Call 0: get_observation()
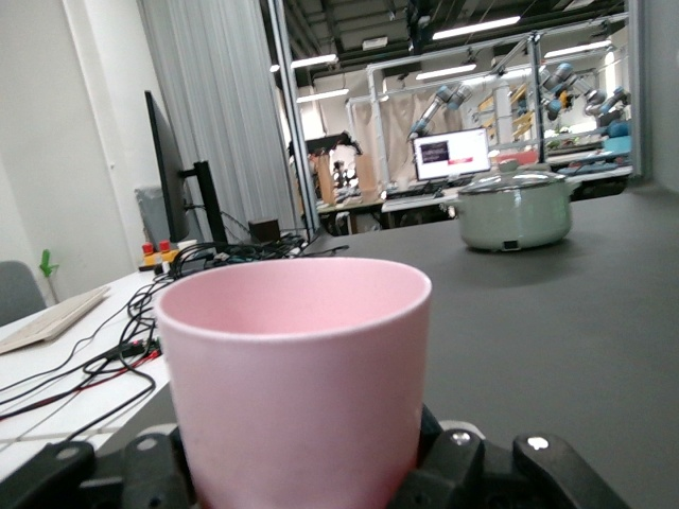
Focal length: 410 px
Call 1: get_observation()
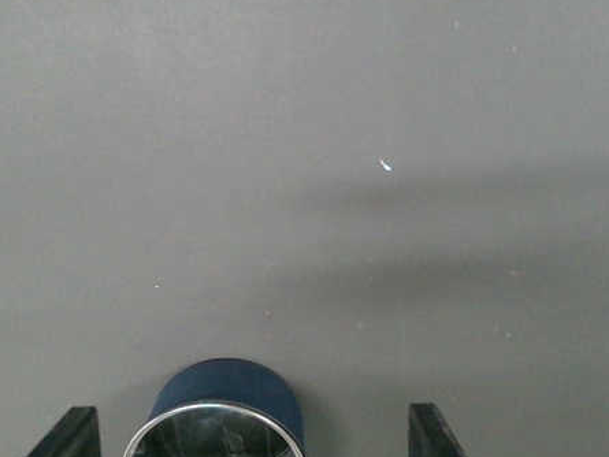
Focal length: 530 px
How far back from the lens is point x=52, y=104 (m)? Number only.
0.5

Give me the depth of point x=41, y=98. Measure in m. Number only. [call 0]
2.2

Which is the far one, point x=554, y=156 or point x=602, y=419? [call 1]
point x=602, y=419

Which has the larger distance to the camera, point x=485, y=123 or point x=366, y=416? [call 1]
point x=366, y=416

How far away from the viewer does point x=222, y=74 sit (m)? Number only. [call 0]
2.6

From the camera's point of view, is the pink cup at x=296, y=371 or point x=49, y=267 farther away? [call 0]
point x=49, y=267

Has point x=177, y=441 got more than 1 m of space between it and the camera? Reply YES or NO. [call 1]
NO

